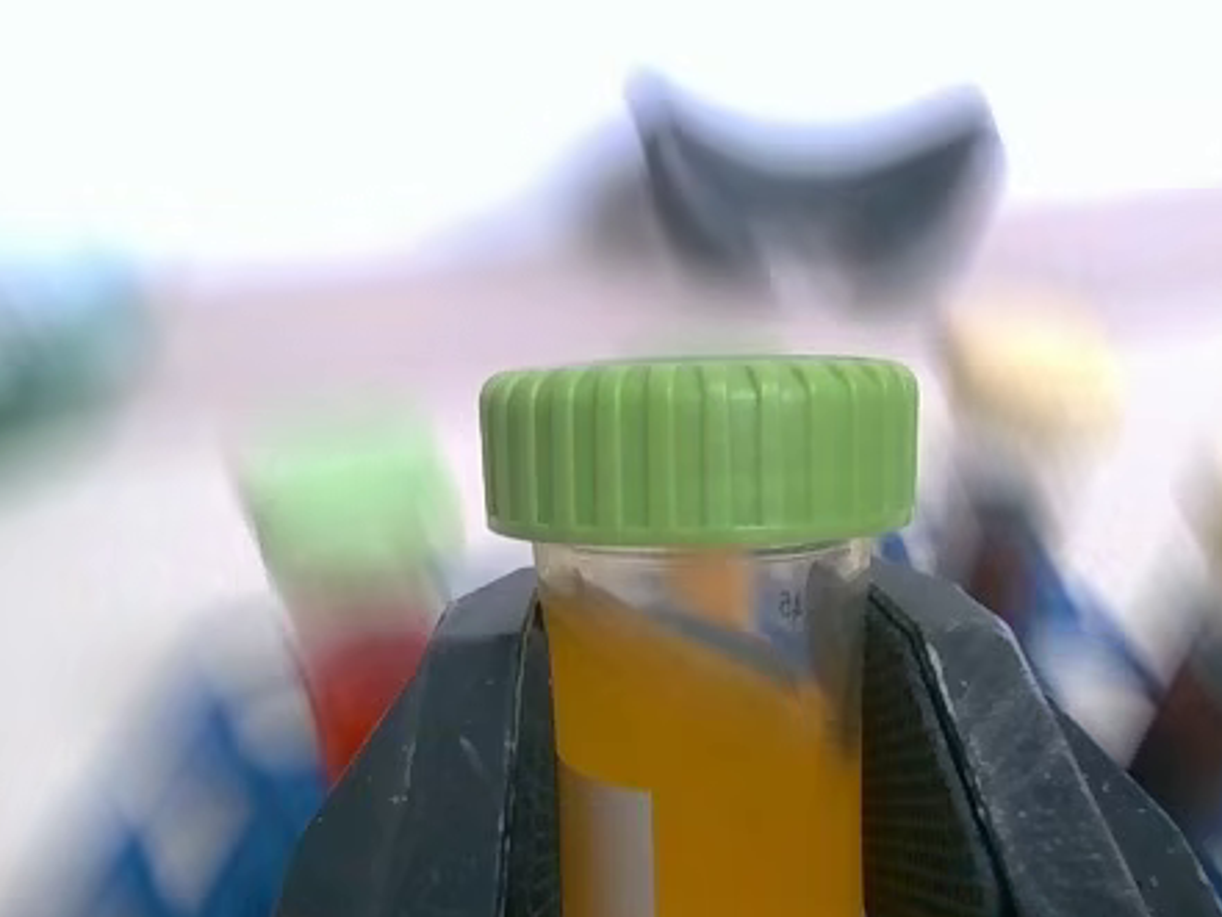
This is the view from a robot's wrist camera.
### Edge to edge, how wide is the green cap @ (724, 450)? [cm] Format: JSON
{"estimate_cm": 1.2}

### Work out how long the green cap @ (724, 450) is. [cm] Format: JSON
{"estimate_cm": 3.1}

